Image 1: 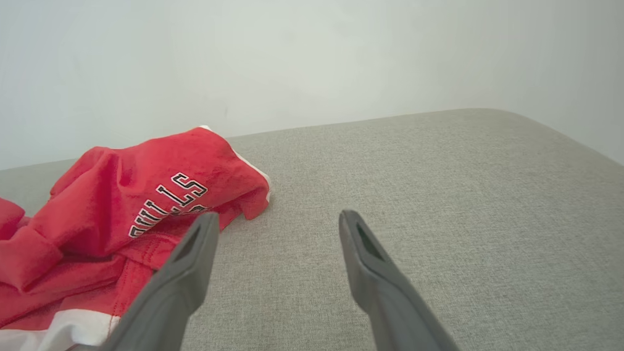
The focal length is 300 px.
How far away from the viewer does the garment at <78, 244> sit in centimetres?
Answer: 18.2 centimetres
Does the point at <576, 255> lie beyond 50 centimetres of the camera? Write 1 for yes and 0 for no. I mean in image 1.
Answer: 0
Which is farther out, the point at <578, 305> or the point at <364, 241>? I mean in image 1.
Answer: the point at <578, 305>
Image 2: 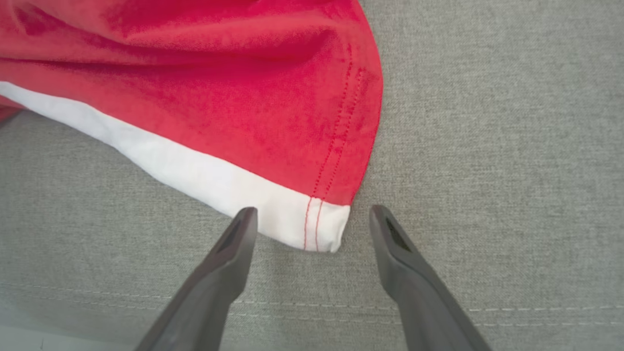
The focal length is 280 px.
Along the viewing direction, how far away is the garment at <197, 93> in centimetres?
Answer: 14.7 centimetres
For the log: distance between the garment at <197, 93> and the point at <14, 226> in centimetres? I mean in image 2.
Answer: 14.0 centimetres
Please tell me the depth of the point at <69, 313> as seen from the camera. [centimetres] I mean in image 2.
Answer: 15.1 centimetres
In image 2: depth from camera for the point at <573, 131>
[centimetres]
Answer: 11.3 centimetres
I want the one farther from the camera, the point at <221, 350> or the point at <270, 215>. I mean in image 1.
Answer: the point at <270, 215>
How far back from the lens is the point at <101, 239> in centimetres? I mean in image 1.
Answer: 19.0 centimetres
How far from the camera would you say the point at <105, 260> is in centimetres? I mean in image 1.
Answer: 20.0 centimetres
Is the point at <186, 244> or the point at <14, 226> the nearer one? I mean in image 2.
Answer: the point at <186, 244>
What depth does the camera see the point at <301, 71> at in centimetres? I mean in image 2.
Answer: 13.9 centimetres
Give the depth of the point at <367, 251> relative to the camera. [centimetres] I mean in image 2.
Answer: 12.2 centimetres
